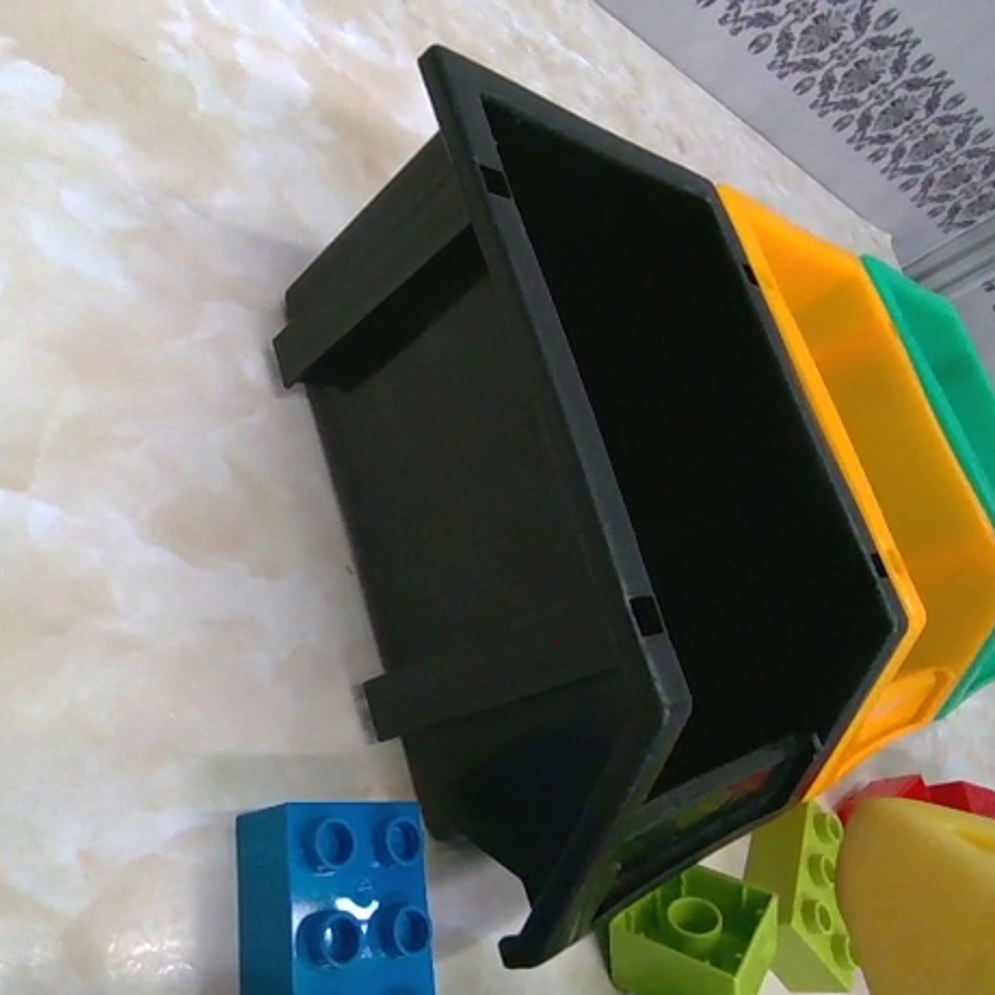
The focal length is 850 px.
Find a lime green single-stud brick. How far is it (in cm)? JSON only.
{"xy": [693, 946], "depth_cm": 20.2}
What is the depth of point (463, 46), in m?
0.36
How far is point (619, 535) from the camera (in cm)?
14.7
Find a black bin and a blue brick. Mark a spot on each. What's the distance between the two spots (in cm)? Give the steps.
Black bin: at (634, 611), depth: about 14.2 cm
Blue brick: at (332, 874), depth: about 15.5 cm
Gap across the image: about 7.2 cm
Depth gap = 15.5 - 14.2 = 1.3 cm
Straight-line distance = sqrt(gap across the image^2 + depth gap^2) = sqrt(7.2^2 + 1.3^2) = 7.3 cm
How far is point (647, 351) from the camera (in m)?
0.26
